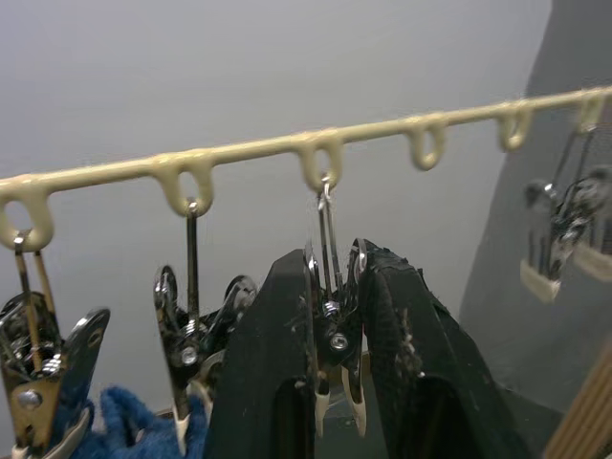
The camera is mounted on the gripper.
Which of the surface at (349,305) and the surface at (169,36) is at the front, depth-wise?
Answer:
The surface at (349,305).
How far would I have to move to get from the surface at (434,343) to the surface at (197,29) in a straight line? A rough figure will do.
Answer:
About 26 inches.
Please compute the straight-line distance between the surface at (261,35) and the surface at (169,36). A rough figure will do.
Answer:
About 6 inches.
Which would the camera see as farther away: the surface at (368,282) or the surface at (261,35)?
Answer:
The surface at (261,35).
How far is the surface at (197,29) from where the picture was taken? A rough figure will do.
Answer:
About 23 inches.
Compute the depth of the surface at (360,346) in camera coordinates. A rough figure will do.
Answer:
About 4 inches.
